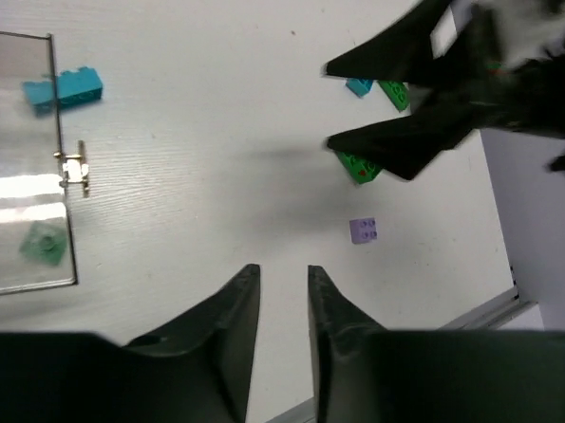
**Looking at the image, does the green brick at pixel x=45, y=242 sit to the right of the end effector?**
no

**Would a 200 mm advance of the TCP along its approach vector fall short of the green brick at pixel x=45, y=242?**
no

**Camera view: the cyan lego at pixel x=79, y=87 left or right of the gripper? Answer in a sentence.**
To bring the tool in line with the cyan lego at pixel x=79, y=87, nudge it left.

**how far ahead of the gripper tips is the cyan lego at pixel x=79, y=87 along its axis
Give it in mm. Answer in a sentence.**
The approach depth from the fingertips to the cyan lego at pixel x=79, y=87 is about 239 mm.

